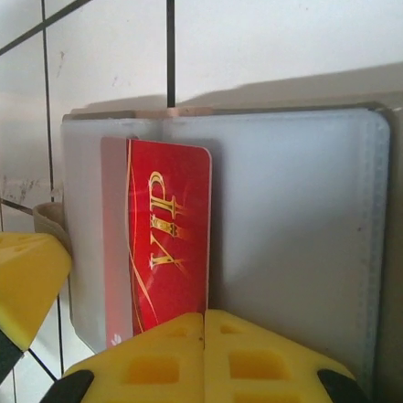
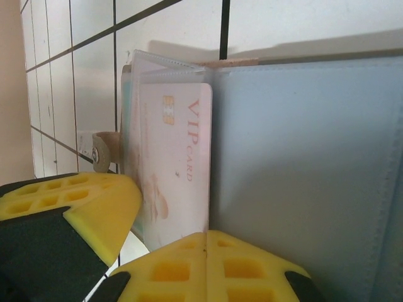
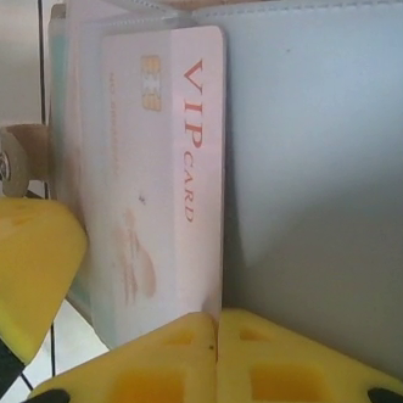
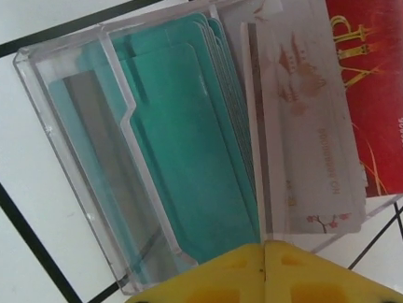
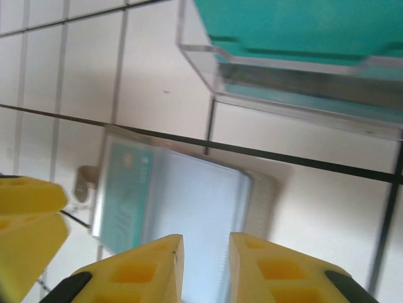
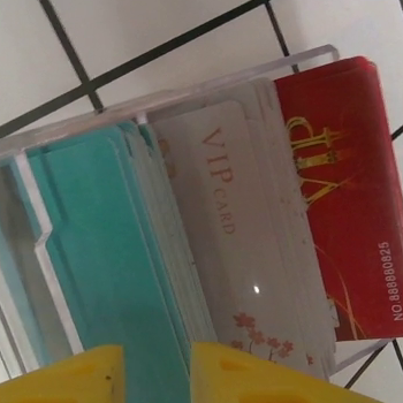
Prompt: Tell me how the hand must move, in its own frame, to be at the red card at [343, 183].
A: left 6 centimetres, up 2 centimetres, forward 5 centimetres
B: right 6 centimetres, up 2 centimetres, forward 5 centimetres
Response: B

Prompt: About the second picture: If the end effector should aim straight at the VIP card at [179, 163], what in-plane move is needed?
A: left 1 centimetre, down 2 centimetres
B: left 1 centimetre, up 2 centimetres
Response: B

